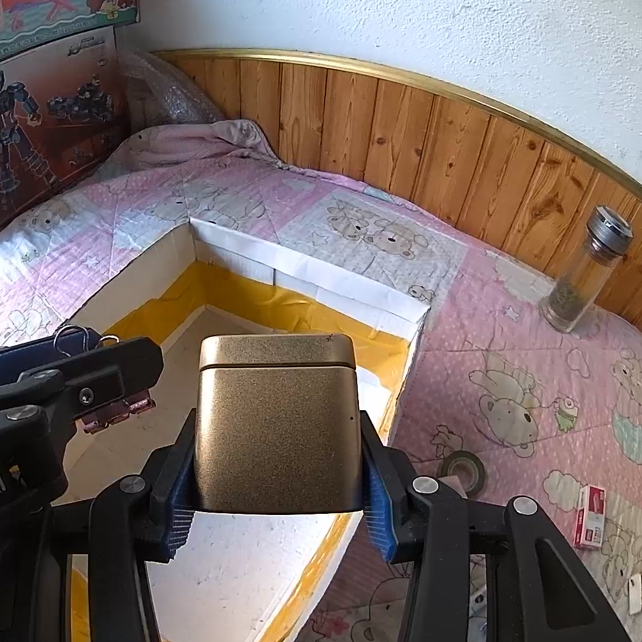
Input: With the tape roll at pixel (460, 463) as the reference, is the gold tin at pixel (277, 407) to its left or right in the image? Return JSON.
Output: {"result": "left"}
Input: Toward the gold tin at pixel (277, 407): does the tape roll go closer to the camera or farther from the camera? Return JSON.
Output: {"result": "closer"}
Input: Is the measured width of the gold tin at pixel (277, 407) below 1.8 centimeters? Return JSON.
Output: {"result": false}
